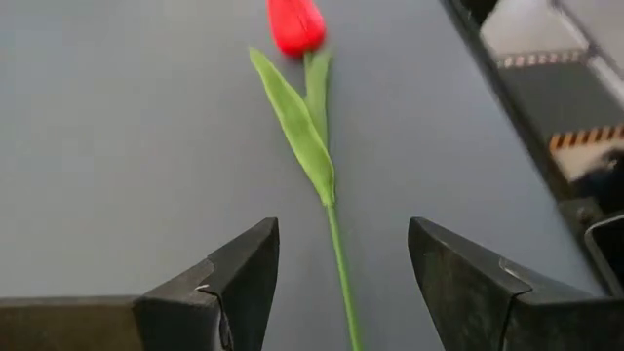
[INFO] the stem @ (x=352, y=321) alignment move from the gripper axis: right 0.007 metres, down 0.055 metres
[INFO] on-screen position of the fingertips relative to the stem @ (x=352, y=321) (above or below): above
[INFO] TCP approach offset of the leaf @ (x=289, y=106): 0.084 metres
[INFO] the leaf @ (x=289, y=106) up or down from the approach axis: up
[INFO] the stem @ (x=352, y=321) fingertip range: 0.058 metres
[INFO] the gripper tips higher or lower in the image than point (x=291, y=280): higher
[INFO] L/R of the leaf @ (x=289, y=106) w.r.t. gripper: left
